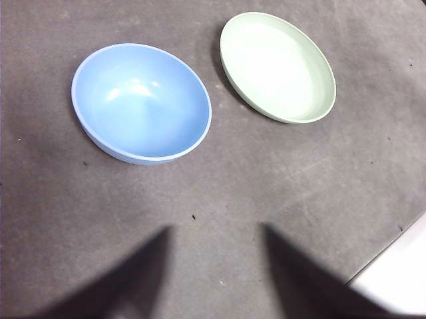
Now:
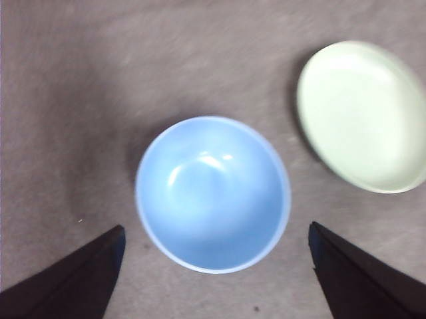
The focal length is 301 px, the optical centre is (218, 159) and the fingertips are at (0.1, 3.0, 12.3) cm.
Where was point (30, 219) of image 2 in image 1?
out of view
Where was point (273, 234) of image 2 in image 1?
[199, 138]
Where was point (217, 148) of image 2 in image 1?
[147, 76]
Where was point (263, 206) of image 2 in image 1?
[191, 123]
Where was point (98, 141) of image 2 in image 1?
[37, 76]
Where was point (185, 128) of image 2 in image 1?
[116, 52]
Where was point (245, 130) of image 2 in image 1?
[172, 56]
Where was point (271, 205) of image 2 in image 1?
[196, 121]
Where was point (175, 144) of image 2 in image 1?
[108, 68]
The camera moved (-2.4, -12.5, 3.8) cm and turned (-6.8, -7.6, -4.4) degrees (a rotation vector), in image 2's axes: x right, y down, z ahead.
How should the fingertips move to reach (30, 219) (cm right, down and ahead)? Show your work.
In image 1: out of view, so can't triangulate
Depth ≈ 26.4 cm
Right of the camera ≈ -16.3 cm
Down from the camera ≈ 5.2 cm
From the fingertips = (right, down, depth) - fingertips = (-16.3, 5.2, 26.4) - (0.1, 3.0, 12.3) = (-16.4, 2.2, 14.1) cm
Between the fingers? no
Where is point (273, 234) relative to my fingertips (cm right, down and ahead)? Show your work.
In image 1: (199, 138)
Lens distortion: small
Without the rotation = (199, 138) rotated by (6.8, 7.6, 4.4) degrees = (242, 102)
Shift in y = 102 - 234 = -132 px
Pixels from centre = 102 - 159 = -57 px
Depth = (focal length · move down - pixels from centre · move ahead) / shift = (301 · (-12.5) - (-57) · 3.8) / (-132) = (-3762.5 - (-216.6)) / (-132) = -3545.9 / (-132) = 26.9 cm
Right of the camera = (x - centre x) · depth / focal length = (273 - 218) · 26.9 / 301 = 4.9 cm
Down from the camera = (y - centre y) · depth / focal length = (234 - 159) · 26.9 / 301 = 6.7 cm
From the fingertips = (right, down, depth) - fingertips = (4.9, 6.7, 26.9) - (0.1, 3.0, 12.3) = (4.8, 3.7, 14.6) cm
Between the fingers? no
